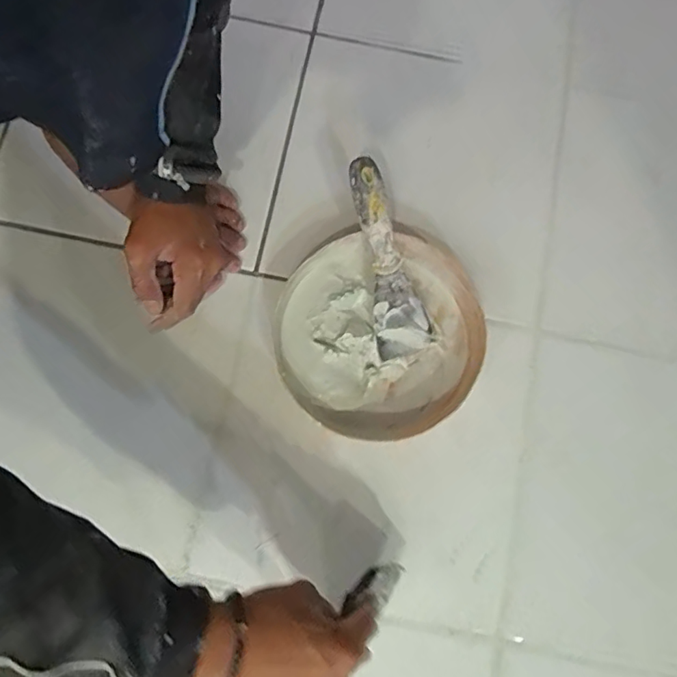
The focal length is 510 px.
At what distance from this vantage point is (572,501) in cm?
50.0

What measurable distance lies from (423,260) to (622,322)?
0.217 meters

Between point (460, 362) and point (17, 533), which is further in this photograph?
point (460, 362)

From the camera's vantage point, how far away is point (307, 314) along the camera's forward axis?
504 millimetres

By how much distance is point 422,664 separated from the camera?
1.550ft

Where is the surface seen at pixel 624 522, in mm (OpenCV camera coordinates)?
(277, 179, 492)

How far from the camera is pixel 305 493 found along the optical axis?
0.488 metres

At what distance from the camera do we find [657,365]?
1.698 ft

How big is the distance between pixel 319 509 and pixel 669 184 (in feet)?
1.609

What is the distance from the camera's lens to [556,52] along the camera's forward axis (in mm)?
559

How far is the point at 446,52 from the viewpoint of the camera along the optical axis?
1.977ft

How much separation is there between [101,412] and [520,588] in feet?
1.427

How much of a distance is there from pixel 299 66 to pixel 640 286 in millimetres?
444

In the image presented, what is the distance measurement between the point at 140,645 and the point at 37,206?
0.493 m

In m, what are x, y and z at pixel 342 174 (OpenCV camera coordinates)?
(0.004, -0.177, 0.547)

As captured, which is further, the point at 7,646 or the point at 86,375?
the point at 86,375

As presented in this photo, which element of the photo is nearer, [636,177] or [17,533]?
[17,533]

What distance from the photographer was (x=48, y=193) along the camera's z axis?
577mm

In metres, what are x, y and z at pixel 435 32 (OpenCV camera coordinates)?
(0.118, -0.369, 0.612)

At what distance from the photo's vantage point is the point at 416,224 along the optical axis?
54.5 centimetres

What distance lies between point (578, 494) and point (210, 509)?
35.9 centimetres
